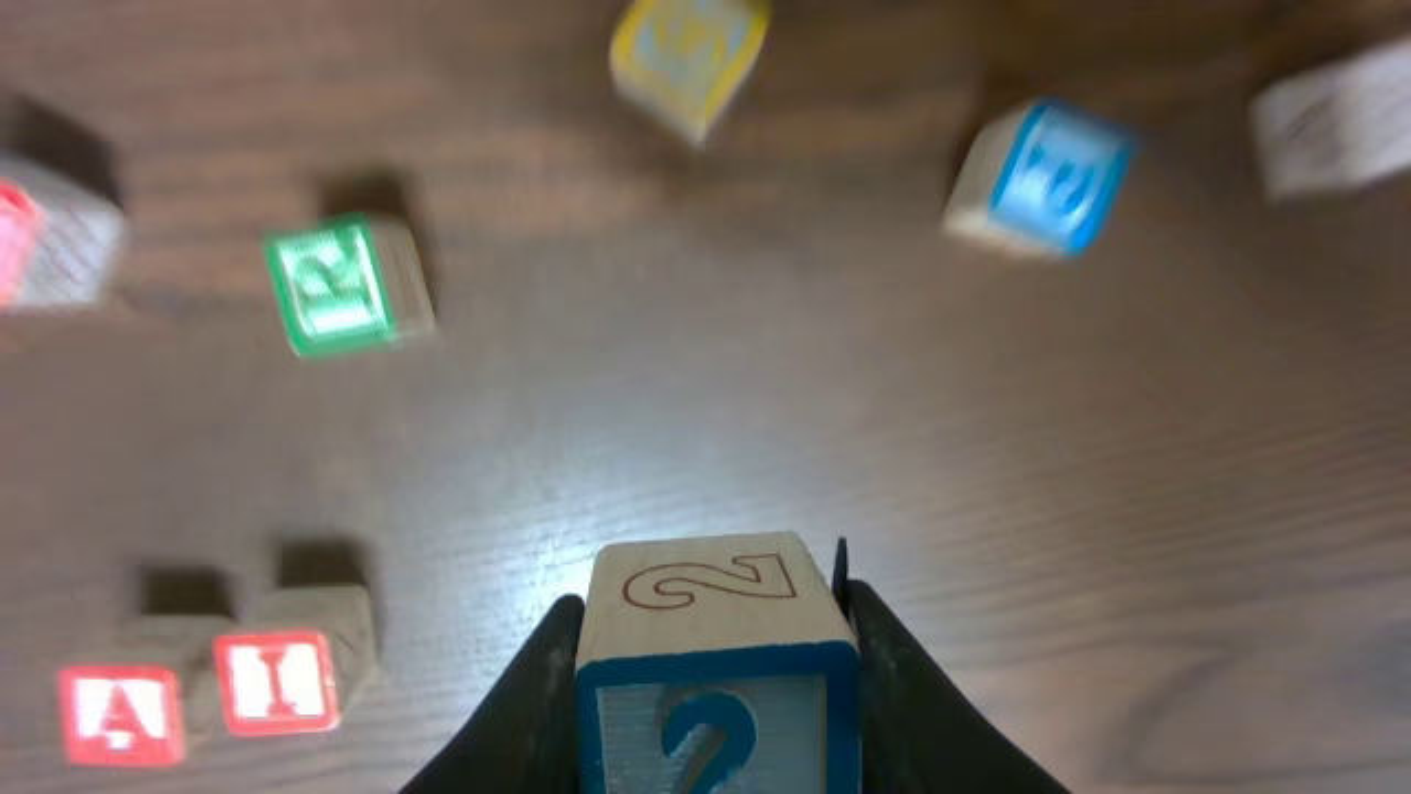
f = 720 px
Query: I'm wondering whether the red-edged block at (272, 662) is less wide than 0.77 in. (yes/no)
Result: No.
Query: In three-dimensional space, how far apart are the cube at (345, 265) and the red-edged block at (272, 662)? No need to be exact.
Result: 4 in.
